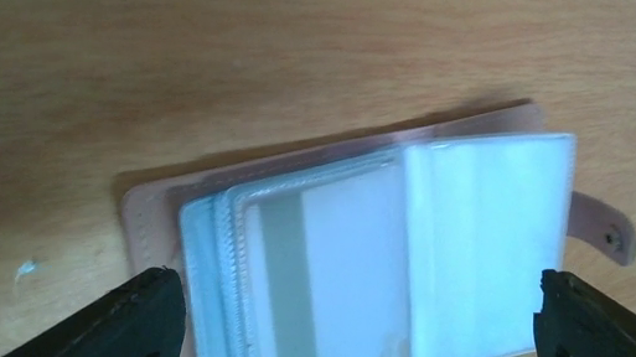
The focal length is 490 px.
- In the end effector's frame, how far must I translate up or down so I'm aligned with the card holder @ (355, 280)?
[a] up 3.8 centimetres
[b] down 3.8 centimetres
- b
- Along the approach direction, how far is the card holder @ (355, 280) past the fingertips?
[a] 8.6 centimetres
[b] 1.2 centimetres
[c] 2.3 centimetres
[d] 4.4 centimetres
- d
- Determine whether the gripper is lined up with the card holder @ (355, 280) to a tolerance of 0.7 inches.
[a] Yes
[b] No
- b
